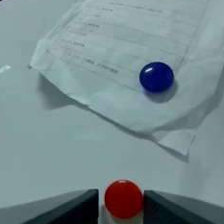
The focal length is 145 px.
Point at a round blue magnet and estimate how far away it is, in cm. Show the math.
Position in the image: (157, 76)
Endpoints: (139, 77), (173, 77)
Span in the image = 173 - 139 = 34 px
Real span ≈ 2.8 cm
Depth = focal length * real span / span in the image = 145 * 2.8 / 34 = 11.9 cm
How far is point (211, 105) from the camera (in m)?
0.107
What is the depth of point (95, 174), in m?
0.119
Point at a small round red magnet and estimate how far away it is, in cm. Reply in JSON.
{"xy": [124, 199], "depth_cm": 11.2}
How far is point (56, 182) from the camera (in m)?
0.127
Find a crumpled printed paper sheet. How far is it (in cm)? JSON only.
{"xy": [128, 23], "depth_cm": 14.9}
